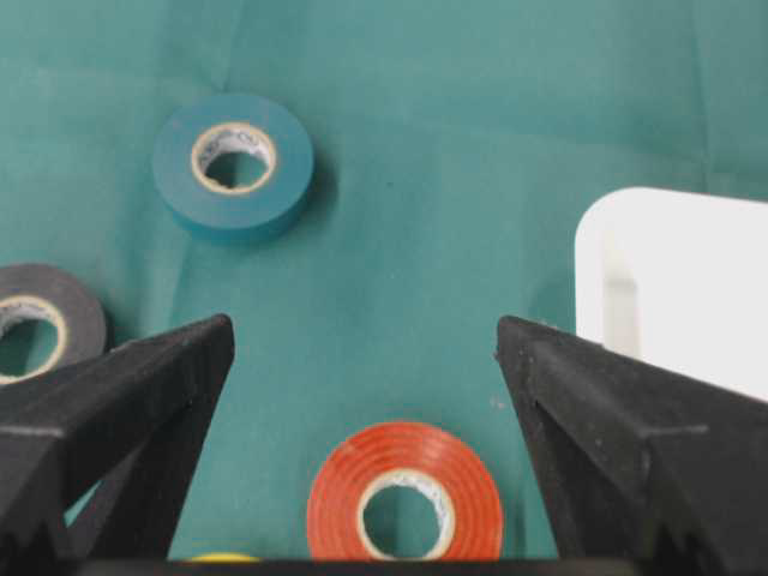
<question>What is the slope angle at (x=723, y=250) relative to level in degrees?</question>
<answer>76</answer>
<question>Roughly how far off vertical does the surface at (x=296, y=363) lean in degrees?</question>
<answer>90</answer>
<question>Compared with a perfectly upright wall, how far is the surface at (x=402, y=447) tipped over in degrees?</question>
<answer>89</answer>
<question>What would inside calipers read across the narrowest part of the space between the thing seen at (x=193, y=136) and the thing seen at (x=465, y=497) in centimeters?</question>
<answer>9</answer>
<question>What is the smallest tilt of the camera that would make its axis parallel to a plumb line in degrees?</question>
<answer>24</answer>
